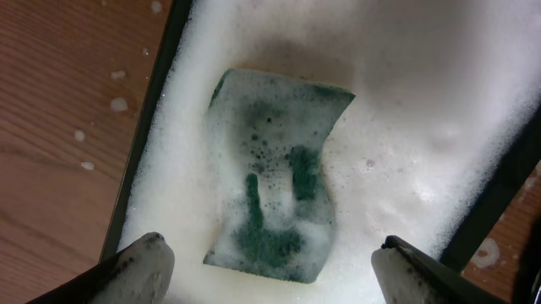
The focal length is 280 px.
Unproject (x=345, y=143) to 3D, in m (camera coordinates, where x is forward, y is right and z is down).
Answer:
(0.170, 0.045, -0.006)

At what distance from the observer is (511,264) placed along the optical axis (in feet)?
0.620

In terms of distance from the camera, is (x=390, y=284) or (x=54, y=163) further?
(x=54, y=163)

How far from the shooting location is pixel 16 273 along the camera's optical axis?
0.223m

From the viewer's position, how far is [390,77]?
0.521ft

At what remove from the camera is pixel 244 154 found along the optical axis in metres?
0.159

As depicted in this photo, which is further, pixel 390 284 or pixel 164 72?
pixel 164 72

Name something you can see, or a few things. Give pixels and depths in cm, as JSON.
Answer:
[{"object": "sponge", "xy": [275, 198], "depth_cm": 16.5}, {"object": "foamy dish", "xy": [151, 118], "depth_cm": 18.0}]

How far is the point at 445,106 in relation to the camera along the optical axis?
0.528ft

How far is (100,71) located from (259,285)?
0.182 metres

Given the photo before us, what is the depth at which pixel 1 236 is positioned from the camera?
21.4 cm

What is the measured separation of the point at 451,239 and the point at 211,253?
6.45 inches

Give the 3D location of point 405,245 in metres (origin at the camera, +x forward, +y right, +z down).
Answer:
(0.083, 0.040, 0.028)

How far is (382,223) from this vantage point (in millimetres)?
182

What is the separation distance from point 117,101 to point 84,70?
28 mm

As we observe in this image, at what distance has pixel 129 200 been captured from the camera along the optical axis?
0.642 ft

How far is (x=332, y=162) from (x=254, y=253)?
0.249ft

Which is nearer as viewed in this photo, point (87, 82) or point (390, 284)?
point (390, 284)
